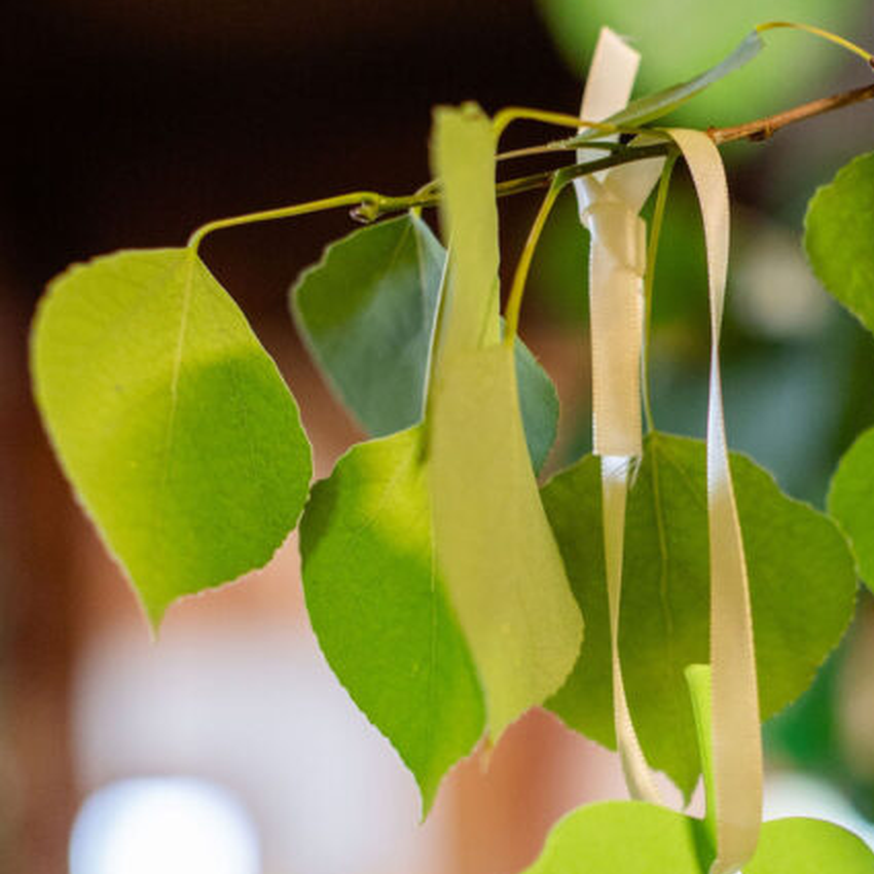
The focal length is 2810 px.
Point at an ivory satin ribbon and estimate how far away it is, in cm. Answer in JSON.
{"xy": [626, 447], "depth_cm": 36.2}
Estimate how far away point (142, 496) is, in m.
0.339
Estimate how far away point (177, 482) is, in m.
0.341
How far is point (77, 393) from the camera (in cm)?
33.2
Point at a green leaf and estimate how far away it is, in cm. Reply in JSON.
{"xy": [490, 457], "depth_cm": 31.1}
